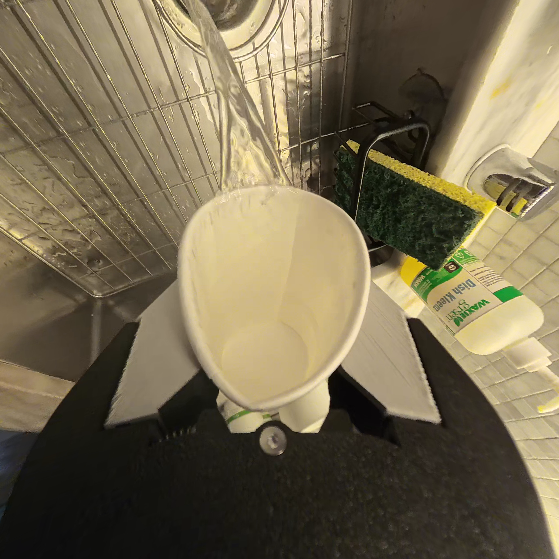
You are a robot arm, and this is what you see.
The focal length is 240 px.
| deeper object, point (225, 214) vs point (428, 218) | Point (428, 218) |
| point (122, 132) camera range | 253 millimeters |
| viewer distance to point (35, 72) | 202 millimeters |
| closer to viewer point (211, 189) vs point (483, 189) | Point (483, 189) |
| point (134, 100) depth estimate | 238 millimeters |
